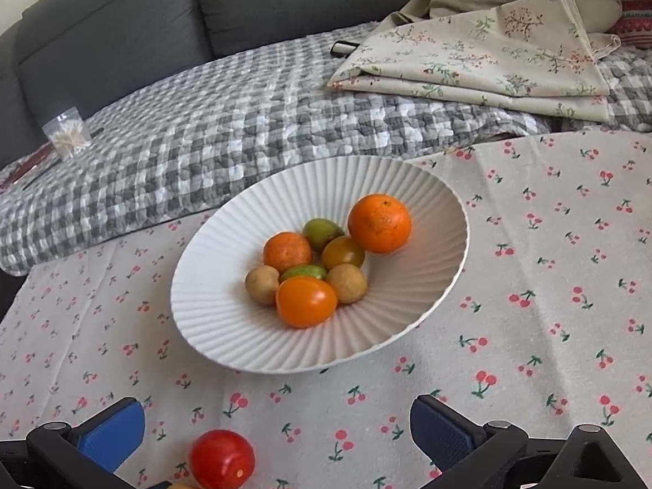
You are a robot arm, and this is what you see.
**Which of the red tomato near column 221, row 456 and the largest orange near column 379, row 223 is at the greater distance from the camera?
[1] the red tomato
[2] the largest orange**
2

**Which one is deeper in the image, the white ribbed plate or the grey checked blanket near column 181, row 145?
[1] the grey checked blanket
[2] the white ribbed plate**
1

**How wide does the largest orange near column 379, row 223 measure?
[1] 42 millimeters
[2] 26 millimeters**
1

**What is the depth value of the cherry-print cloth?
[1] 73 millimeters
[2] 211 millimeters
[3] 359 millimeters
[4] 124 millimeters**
2

